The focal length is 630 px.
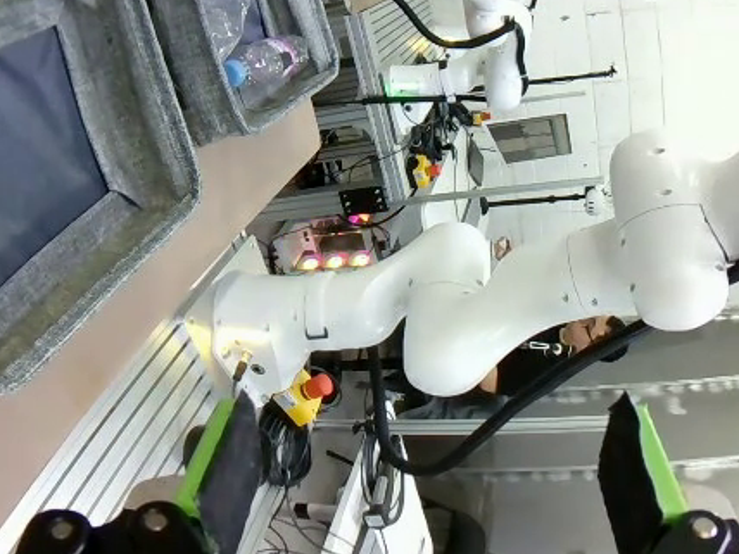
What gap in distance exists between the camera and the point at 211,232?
26.80 inches

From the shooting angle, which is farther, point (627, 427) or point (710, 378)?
point (710, 378)

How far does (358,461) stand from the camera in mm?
1143

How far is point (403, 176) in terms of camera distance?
1.902 metres

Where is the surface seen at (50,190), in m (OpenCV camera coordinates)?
(-0.254, -0.067, 0.453)

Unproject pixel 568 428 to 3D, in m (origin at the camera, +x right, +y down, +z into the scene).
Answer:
(1.097, 0.849, 3.295)

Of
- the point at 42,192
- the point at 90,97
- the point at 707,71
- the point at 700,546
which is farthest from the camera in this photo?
the point at 707,71

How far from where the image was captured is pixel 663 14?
9.417 feet

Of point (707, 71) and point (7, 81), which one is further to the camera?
point (707, 71)

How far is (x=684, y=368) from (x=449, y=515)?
67.88 inches

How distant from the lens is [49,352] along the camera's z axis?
0.364m

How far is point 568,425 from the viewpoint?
10.854 feet

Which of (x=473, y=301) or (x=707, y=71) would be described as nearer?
(x=473, y=301)

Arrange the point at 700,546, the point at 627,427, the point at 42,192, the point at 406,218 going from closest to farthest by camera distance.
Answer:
the point at 700,546 < the point at 627,427 < the point at 42,192 < the point at 406,218

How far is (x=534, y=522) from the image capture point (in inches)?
114.14

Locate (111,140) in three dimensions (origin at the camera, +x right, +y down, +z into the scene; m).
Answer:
(-0.227, -0.118, 0.510)

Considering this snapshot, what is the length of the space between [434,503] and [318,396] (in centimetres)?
232.1

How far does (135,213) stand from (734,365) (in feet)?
12.379

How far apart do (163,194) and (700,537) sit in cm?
52.4

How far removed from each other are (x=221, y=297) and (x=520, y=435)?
9.099 feet

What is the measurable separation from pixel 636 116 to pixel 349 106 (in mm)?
2081

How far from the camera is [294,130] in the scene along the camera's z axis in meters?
0.894

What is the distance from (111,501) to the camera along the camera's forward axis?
678mm
